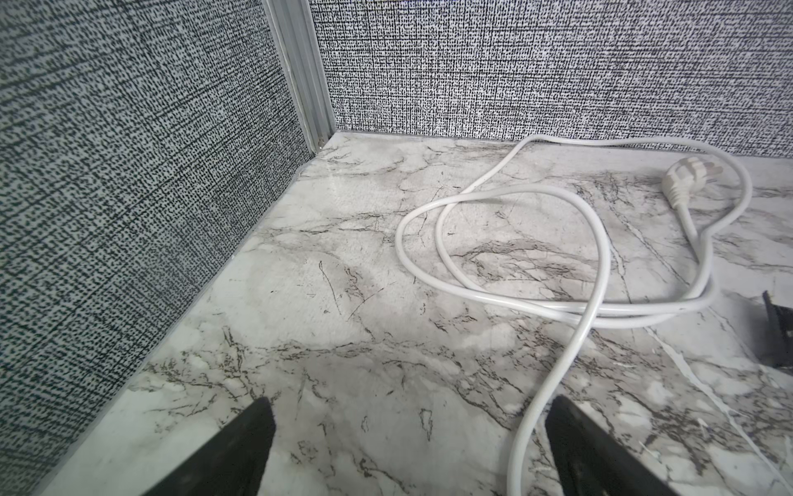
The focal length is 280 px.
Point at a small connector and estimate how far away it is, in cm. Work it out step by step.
Location: (692, 172)
Opposite edges: (675, 163), (699, 190)
Size in pixels = √((699 - 675)² + (190 - 163)²) = 36 px
Actual size ≈ 3.4 cm
Distance = focal length · actual size / size in pixels = 280 · 3.4 / 36 = 26.4 cm
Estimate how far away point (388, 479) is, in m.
0.147
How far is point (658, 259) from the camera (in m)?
0.231
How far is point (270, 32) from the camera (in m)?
0.372
